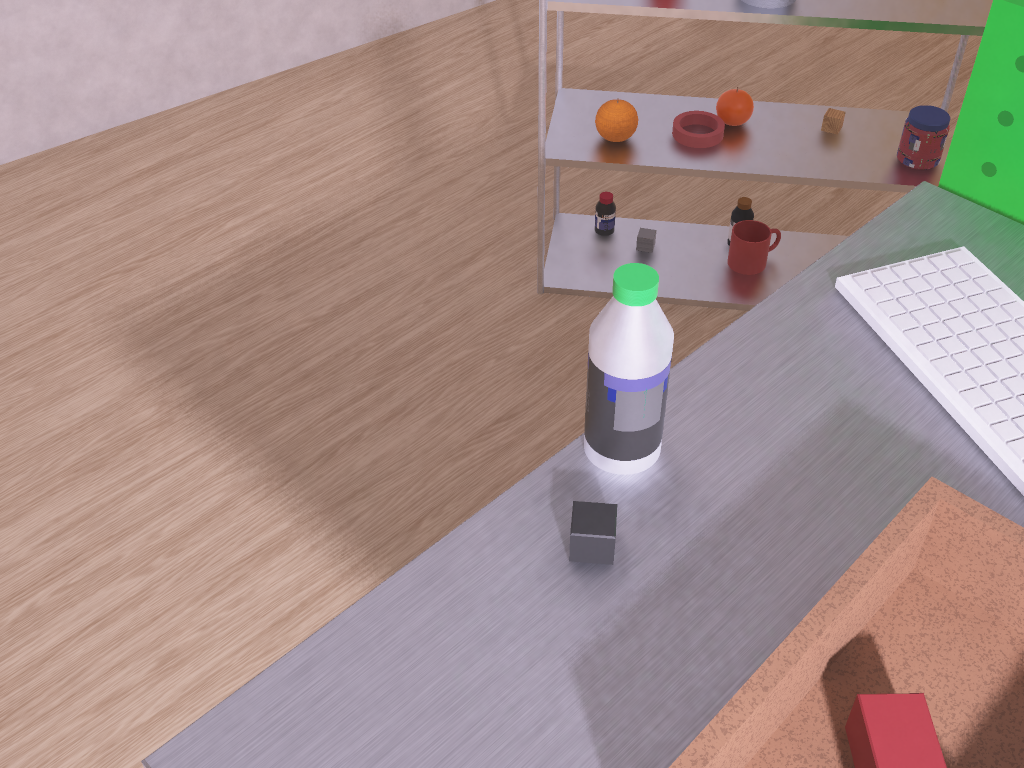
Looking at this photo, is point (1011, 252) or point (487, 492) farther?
point (487, 492)

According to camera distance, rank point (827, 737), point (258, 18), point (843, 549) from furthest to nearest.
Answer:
point (258, 18), point (843, 549), point (827, 737)

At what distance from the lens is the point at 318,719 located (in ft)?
2.27

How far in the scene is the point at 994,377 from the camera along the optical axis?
34.76 inches

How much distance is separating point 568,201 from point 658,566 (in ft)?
6.48

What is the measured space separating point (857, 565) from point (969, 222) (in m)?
0.51

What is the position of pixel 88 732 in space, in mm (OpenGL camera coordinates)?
(-629, -518, -1683)

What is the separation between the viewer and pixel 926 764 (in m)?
0.62

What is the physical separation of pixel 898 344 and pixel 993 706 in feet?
1.06

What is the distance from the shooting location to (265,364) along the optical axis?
2267 millimetres

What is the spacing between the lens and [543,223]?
7.526ft

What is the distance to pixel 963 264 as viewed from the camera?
0.99 metres

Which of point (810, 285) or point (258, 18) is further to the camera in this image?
point (258, 18)

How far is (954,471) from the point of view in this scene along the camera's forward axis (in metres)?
0.83

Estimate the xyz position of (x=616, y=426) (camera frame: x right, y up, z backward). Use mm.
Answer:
(74, -30, -803)

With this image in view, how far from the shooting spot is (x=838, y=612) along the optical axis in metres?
0.66

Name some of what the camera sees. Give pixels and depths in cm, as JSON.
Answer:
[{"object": "block", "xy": [593, 532], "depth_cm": 75.8}]

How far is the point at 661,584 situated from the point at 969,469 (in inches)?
10.16
